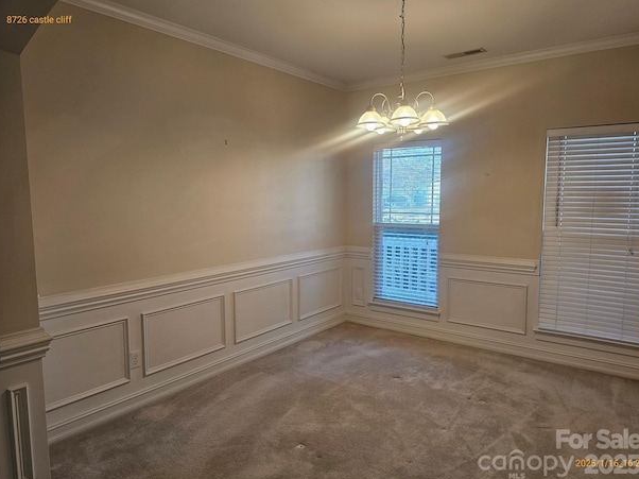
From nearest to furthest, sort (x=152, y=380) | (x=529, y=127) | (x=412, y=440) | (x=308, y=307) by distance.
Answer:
(x=412, y=440), (x=152, y=380), (x=529, y=127), (x=308, y=307)

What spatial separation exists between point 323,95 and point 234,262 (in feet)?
6.95

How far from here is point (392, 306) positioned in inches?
191

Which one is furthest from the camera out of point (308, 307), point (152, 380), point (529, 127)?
point (308, 307)

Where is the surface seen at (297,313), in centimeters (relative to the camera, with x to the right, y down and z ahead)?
(-23, 78, 453)

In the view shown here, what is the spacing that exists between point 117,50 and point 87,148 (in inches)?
27.4

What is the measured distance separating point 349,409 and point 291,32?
2856mm

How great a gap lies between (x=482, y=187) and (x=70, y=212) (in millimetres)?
3487

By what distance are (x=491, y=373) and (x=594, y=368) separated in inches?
36.4

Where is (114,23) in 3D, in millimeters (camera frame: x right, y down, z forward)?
(-1356, -1424, 2865)

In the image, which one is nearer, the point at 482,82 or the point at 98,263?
the point at 98,263

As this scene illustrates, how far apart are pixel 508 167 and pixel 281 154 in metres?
2.16

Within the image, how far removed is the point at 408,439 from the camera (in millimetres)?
2703

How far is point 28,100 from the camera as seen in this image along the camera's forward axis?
2.50m

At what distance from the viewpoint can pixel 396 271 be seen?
4857 mm

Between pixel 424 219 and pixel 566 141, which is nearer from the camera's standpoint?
pixel 566 141

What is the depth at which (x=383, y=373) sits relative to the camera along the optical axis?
12.1ft

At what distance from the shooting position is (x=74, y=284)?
2.77 m

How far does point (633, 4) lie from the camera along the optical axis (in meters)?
2.83

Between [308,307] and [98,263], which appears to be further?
[308,307]

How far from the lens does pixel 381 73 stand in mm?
4507

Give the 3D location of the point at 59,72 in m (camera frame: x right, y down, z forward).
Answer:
(-1.57, -1.01, 2.63)

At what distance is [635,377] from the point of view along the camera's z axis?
11.6 ft
